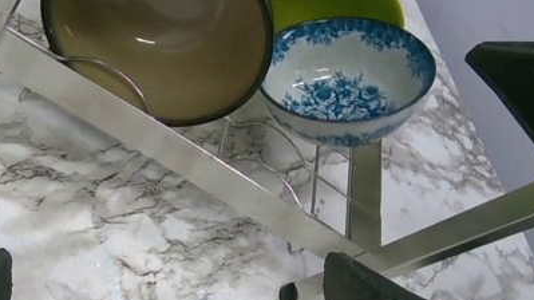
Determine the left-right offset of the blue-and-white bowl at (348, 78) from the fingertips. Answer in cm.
right 11.6 centimeters
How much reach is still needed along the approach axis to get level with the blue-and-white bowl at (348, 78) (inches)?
8.4 inches
